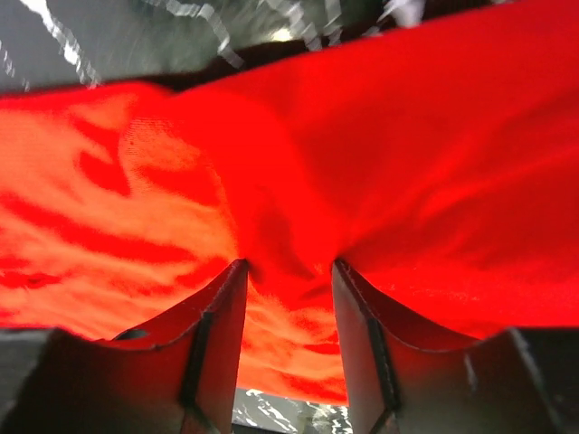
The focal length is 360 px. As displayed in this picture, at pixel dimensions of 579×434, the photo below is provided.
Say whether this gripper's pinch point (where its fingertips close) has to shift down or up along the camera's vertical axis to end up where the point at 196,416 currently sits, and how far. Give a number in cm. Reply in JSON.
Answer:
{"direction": "down", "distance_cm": 2.1}

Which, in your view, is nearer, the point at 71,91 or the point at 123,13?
the point at 123,13

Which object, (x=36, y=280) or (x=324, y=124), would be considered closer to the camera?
(x=324, y=124)

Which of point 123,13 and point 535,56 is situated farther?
point 123,13

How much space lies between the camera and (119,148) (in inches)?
5.20

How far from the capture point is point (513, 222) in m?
0.107

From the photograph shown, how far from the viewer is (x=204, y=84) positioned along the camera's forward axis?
10.8cm

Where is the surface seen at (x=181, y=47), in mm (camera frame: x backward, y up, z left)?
(-108, 54, 34)

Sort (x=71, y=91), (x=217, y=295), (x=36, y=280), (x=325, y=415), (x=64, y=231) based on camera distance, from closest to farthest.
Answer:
1. (x=217, y=295)
2. (x=71, y=91)
3. (x=64, y=231)
4. (x=36, y=280)
5. (x=325, y=415)

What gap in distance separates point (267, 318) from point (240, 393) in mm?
167

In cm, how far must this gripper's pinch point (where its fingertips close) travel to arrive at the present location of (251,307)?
3.2

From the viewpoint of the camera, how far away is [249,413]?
1.065 ft

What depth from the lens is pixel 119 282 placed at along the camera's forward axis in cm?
20.0

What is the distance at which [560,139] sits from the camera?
0.292ft

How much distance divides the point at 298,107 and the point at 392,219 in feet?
0.157

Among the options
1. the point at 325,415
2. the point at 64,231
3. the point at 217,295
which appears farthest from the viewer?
the point at 325,415

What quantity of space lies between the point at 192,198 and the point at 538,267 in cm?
12.2

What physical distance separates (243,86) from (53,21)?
0.073 meters

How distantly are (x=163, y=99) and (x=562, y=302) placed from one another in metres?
0.151

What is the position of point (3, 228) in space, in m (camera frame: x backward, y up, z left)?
(-0.198, -0.004, 0.164)

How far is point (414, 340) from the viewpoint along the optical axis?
6.6cm

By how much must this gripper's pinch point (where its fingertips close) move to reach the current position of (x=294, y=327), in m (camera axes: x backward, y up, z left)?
(-0.015, -0.030, -0.002)

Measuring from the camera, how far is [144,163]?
0.130 m

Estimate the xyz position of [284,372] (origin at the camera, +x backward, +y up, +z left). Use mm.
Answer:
(-215, -93, 5)

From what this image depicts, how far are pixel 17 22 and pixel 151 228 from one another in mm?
89

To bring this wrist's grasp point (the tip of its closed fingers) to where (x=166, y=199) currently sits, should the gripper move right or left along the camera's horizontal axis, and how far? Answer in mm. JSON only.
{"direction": "left", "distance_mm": 49}

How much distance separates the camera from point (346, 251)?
13.5 centimetres
